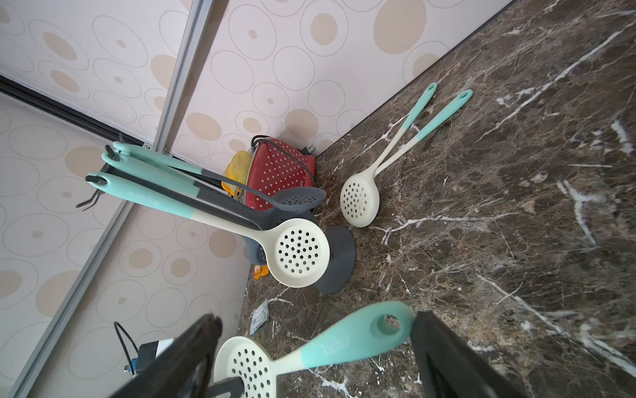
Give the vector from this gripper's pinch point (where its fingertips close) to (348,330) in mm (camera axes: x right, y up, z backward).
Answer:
(14, -8, -10)

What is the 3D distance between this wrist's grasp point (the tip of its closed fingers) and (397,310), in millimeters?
36

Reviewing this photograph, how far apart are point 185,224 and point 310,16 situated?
2.345ft

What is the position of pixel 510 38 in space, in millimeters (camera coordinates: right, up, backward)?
(319, 245, -366)

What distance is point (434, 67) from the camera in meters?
0.48

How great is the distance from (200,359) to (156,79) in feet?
2.37

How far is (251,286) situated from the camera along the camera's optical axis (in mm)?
754

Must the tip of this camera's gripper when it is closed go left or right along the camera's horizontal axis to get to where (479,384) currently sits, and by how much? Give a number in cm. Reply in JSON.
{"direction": "right", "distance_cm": 4.3}

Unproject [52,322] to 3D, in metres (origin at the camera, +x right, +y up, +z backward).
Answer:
(-0.609, -0.268, -0.512)

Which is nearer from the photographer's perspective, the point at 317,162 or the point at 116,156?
the point at 116,156

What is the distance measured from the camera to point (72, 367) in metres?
0.52

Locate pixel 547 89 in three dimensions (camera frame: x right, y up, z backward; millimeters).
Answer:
(310, 136, -299)

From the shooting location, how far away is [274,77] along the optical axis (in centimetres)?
57.5

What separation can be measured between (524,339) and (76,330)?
2.903 ft

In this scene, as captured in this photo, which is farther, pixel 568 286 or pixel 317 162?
pixel 317 162

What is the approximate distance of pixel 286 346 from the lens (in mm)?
508

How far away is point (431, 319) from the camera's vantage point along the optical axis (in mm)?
86

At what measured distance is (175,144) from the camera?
781 mm

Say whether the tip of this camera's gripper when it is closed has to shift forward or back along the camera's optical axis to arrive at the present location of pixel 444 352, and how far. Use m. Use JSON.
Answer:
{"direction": "back", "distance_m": 0.021}

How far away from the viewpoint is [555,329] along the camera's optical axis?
218 mm

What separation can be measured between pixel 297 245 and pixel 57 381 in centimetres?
65.5

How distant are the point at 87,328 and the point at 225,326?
35.0cm

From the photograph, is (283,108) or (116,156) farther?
(283,108)

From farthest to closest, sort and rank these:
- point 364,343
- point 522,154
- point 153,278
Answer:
point 153,278
point 522,154
point 364,343

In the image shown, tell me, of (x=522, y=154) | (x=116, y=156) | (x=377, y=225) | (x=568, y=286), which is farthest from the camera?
(x=377, y=225)

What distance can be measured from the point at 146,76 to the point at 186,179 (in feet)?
1.55

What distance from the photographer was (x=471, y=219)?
31.1cm
